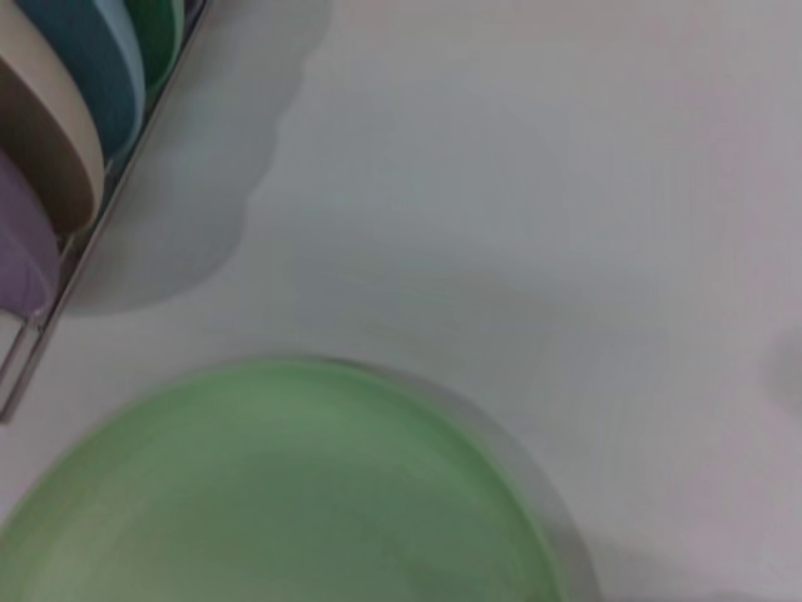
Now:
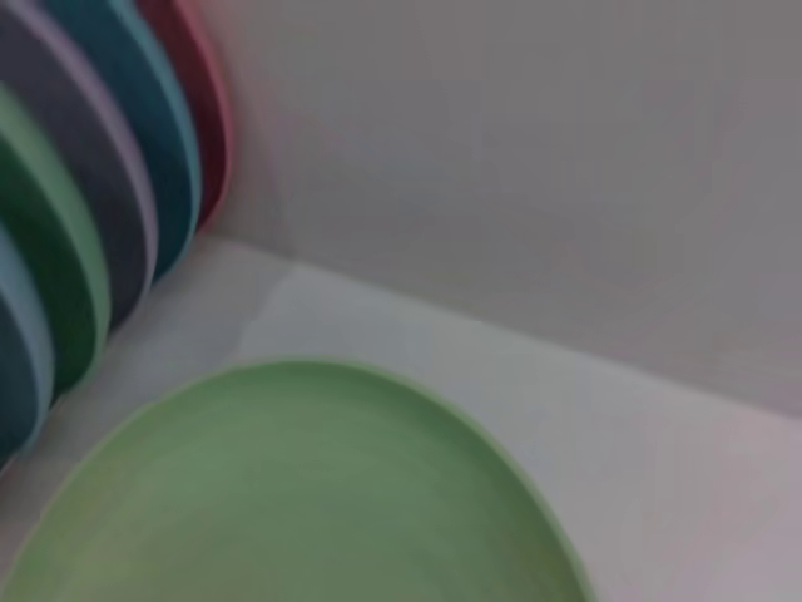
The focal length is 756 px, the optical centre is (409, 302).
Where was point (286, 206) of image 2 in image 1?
out of view
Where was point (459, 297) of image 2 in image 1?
out of view
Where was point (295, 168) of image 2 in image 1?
out of view
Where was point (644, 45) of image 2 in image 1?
out of view
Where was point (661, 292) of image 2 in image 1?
out of view
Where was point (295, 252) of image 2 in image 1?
out of view
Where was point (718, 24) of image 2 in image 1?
out of view
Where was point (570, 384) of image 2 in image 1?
out of view
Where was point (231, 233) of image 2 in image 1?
out of view
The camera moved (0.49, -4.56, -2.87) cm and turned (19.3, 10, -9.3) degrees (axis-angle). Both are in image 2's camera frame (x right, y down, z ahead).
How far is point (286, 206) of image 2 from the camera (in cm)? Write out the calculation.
Same point in image 1: out of view, so can't triangulate
Depth by eye ~ 39.8 cm
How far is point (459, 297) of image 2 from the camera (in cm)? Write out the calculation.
Same point in image 1: out of view, so can't triangulate
Depth by eye ~ 39.2 cm
